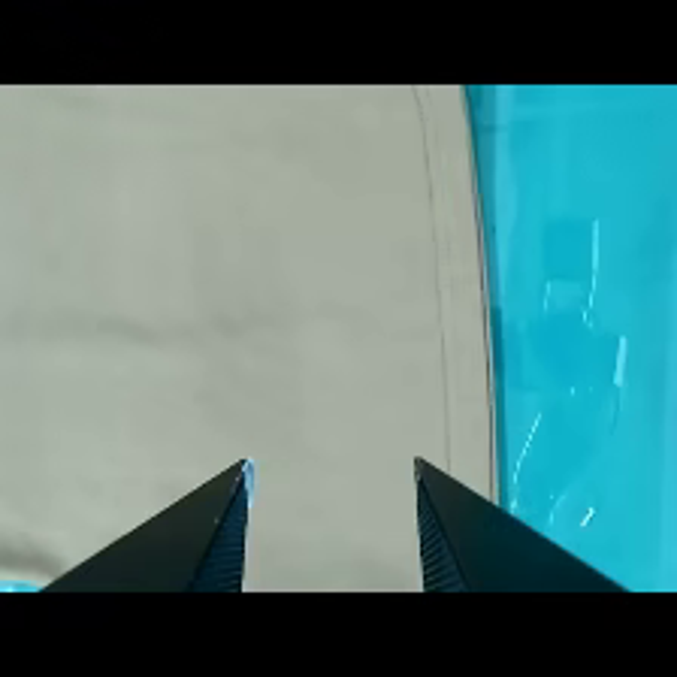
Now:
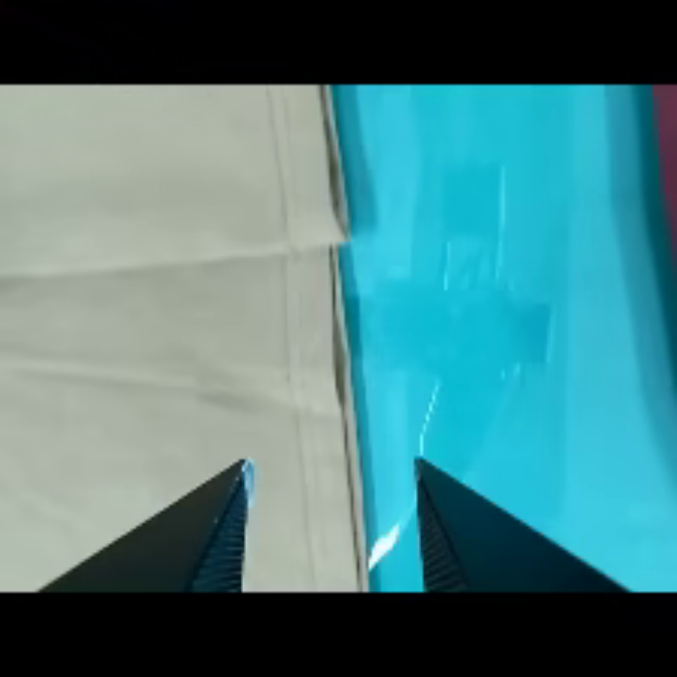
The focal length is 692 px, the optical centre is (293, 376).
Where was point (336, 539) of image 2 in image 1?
hidden
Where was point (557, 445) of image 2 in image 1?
[657, 390]
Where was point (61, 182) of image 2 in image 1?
[214, 141]
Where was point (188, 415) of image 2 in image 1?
[308, 351]
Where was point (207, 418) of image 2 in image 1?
[324, 354]
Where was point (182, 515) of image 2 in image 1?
on the gripper
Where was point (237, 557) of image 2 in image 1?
on the gripper
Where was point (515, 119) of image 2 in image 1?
out of view
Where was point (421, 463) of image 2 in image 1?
on the gripper
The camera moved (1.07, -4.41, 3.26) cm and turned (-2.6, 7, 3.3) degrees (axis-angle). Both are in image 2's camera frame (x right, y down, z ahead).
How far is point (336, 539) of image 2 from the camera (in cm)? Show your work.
Same point in image 1: hidden, so can't triangulate
Depth ≈ 30.7 cm
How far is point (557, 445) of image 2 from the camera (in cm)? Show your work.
Same point in image 1: (657, 390)
Lens distortion: small
Corrected for the turn = (657, 390) rotated by (2.6, -7, -3.3) degrees = (555, 341)
Disparity in y = 341 - 445 = -104 px
Pixels from centre = 341 - 376 = -35 px
Depth = (focal length × move down - pixels from centre × move ahead) / disparity = (692 × (-4.41) - (-35) × 3.26) / (-104) = (-3051.72 - (-114.1)) / (-104) = -2937.62 / (-104) = 28.2 cm
